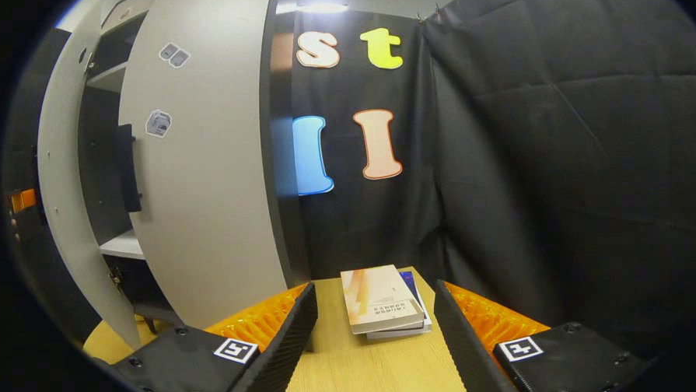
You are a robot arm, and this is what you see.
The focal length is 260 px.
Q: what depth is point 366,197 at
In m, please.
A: The depth is 0.962 m.
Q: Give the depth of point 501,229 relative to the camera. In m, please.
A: That's 0.730 m.
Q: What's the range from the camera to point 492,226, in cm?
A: Estimated at 77.1 cm.
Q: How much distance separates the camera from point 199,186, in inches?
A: 12.7 in from the camera.
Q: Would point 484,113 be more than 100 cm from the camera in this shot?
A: No.
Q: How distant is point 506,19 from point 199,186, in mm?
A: roughly 1013 mm
